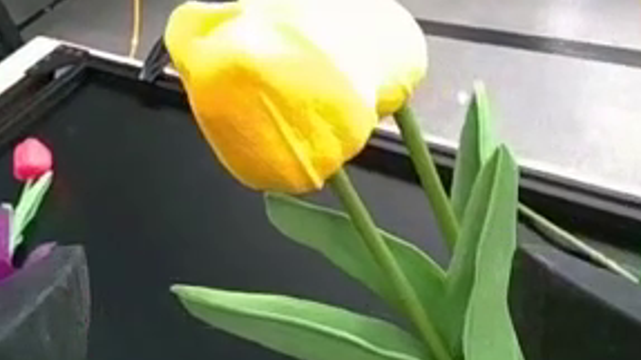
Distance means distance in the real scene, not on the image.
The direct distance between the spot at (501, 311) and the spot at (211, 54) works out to 99 millimetres.
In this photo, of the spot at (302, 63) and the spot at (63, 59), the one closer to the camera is the spot at (302, 63).
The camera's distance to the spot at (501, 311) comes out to 183 millimetres.
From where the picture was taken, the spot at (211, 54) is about 129 millimetres away.
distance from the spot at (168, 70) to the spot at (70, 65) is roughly 158 millimetres
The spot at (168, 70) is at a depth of 758 millimetres.
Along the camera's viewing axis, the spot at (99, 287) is 569 millimetres out.
